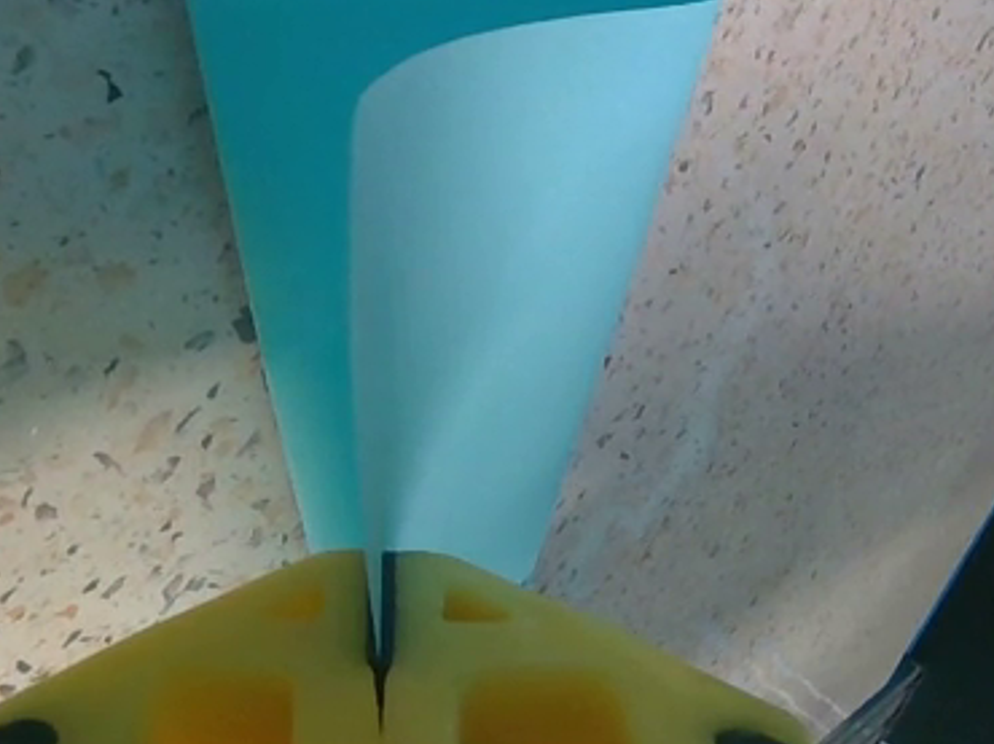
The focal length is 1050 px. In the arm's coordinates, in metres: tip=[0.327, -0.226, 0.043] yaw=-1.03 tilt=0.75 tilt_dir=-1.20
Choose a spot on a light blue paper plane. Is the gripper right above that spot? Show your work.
Light blue paper plane: at (449, 138)
Going straight down, the gripper lands at: (180, 416)
Offset right in the image: about 0.032 m
Offset up in the image: about 0.025 m
Image right, in the arm's axes = (cos(yaw), sin(yaw)) = (cos(-1.03), sin(-1.03)) = (0.515, -0.857)
Image up, in the arm's axes = (-sin(yaw), cos(yaw)) = (0.857, 0.515)
Move = offset right * image right + offset up * image up = 0.032 * (0.515, -0.857) + 0.025 * (0.857, 0.515) = (0.038, -0.015) m
Target = tip + move = (0.327, -0.226) + (0.038, -0.015) = (0.365, -0.241) m
Distance to move = sqrt(0.038^2 + (-0.015)^2) = 0.041 m
Lined up (within 0.02 m)? 0.041 >= 0.02, so no
